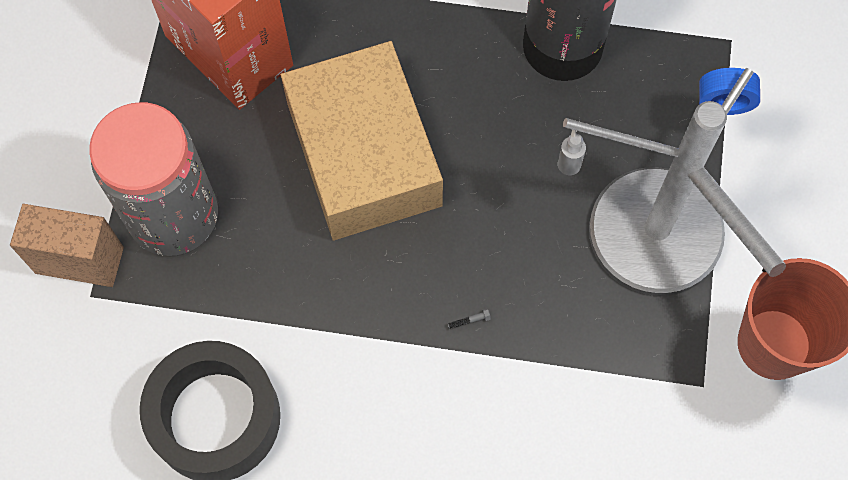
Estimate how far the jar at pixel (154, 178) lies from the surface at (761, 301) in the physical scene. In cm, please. It's about 48.3 cm.
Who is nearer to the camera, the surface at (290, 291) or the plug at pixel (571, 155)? The plug at pixel (571, 155) is in front.
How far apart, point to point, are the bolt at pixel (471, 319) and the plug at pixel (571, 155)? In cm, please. Best guess: 20.3 cm.
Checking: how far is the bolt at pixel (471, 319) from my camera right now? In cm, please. The bolt at pixel (471, 319) sits about 111.9 cm away.
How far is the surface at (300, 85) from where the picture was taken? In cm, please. Depth: 113.6 cm.
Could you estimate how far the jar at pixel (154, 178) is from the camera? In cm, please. Roughly 100.7 cm.
